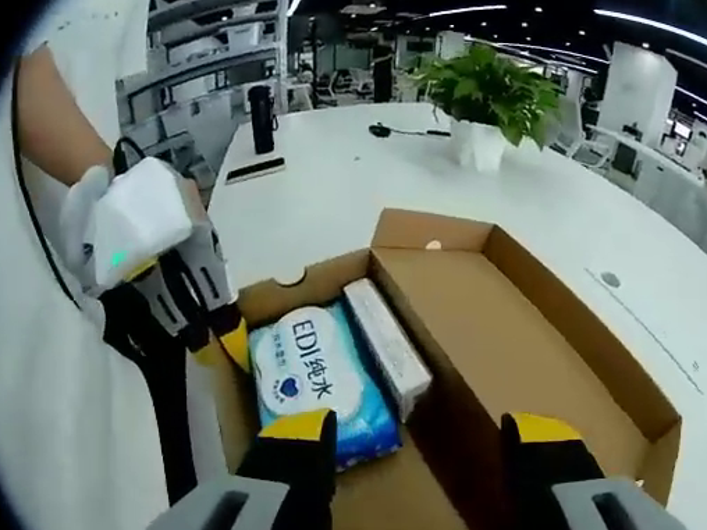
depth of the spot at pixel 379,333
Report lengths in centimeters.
22.7 cm
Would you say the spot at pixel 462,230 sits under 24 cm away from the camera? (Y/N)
N
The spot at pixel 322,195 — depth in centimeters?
57.7 cm
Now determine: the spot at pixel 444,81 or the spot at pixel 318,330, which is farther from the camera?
the spot at pixel 444,81
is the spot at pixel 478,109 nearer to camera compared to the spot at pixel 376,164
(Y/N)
Y
